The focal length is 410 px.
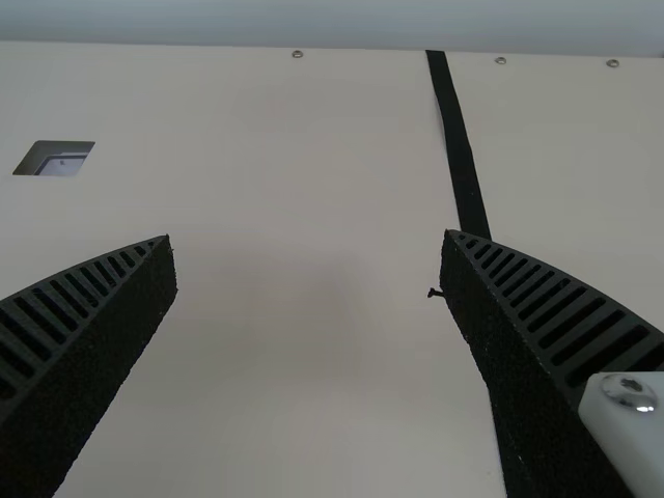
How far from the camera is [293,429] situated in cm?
25.0

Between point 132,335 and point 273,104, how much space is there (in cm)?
39.5

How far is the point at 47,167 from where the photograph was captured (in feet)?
1.267

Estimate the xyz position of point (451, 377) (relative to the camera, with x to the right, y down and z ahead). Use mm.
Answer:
(79, 86, 270)

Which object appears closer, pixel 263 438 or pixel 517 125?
pixel 263 438

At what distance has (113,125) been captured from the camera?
1.391ft

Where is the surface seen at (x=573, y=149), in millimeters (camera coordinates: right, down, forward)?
(243, -100, 409)

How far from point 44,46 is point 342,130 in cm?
41.9

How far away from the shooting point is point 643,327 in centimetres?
7.2

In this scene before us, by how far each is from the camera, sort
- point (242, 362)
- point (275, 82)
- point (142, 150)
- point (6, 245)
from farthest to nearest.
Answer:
1. point (275, 82)
2. point (142, 150)
3. point (6, 245)
4. point (242, 362)

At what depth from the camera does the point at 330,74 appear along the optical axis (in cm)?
48.5

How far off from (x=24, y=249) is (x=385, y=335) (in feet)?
0.974

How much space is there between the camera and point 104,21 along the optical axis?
21.34 inches

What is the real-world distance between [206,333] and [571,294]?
252mm

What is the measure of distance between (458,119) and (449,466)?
337mm

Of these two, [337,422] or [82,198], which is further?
[82,198]

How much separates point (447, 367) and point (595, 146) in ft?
0.983

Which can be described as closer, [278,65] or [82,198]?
[82,198]

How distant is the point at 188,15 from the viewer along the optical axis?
533 millimetres

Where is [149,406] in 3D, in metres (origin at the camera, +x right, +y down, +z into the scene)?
(-0.116, 0.100, 0.257)

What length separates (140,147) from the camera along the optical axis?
1.323ft

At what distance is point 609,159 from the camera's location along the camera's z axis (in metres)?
0.402

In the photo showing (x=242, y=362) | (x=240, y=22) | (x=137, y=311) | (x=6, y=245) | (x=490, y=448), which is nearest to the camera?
(x=137, y=311)
